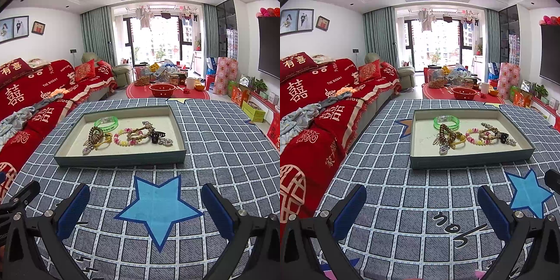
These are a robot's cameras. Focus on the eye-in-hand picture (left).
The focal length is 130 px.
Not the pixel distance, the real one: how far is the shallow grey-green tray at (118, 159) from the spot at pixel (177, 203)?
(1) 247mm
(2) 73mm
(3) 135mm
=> (3)
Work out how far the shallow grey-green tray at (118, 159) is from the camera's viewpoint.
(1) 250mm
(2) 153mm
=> (1)
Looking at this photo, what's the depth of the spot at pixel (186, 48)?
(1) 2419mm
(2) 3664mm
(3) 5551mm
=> (2)
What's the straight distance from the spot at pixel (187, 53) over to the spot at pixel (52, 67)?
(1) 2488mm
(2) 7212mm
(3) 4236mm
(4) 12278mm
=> (3)
